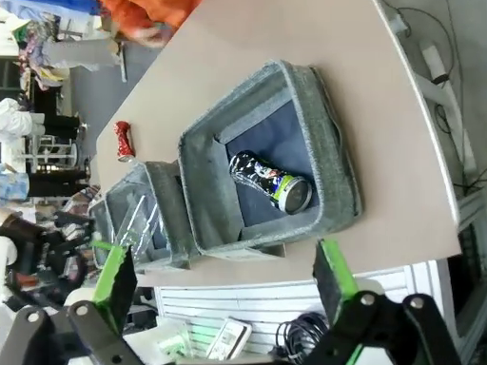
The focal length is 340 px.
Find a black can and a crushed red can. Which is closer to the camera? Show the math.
Black can: at (290, 191), depth ≈ 44.6 cm
Crushed red can: at (126, 155), depth ≈ 100.3 cm
Compare the depths: 44.6 < 100.3
Answer: black can
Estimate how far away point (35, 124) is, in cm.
459.4
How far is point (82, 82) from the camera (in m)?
4.743
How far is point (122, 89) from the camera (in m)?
3.305
